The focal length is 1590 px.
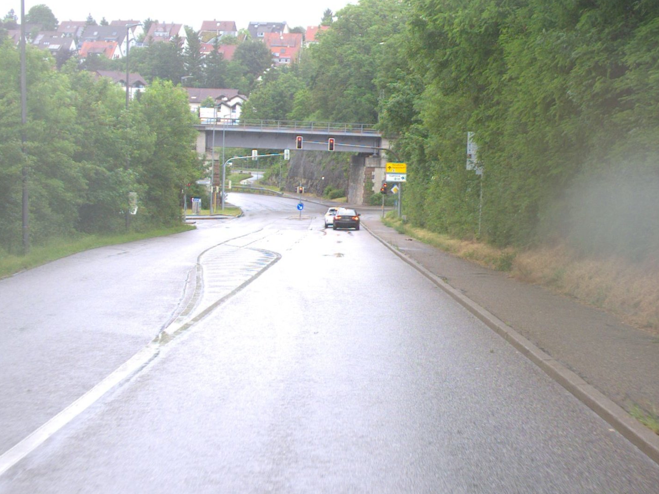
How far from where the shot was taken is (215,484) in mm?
8715

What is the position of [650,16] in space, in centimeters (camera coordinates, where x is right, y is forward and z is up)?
(630, 3117, 449)

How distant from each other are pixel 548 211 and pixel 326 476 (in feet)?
100

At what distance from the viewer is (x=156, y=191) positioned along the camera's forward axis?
80115mm

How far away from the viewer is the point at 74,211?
62.8 m

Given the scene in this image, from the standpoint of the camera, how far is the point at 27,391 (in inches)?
506

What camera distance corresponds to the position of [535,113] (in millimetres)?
37732

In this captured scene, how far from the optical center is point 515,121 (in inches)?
1765

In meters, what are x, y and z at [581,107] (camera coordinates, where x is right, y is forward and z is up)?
(5.41, 34.14, 2.98)

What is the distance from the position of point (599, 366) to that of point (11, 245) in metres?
31.5

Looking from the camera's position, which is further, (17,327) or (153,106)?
(153,106)

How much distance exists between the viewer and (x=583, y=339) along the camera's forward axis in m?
17.8

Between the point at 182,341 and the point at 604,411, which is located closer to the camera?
the point at 604,411

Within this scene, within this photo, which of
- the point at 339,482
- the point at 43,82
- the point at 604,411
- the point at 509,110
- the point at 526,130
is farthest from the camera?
the point at 43,82

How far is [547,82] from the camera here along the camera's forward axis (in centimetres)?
3612

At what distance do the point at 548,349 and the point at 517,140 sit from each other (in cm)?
2711

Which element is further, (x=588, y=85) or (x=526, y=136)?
(x=526, y=136)

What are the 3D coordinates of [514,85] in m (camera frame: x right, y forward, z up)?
(5.15, 44.33, 4.46)

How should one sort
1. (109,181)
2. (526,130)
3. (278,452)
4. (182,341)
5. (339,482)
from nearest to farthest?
(339,482) → (278,452) → (182,341) → (526,130) → (109,181)

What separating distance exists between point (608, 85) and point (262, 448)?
72.3ft

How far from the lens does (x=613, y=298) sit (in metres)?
25.7

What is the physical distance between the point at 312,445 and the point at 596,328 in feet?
33.1

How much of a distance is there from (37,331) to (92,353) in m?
2.31
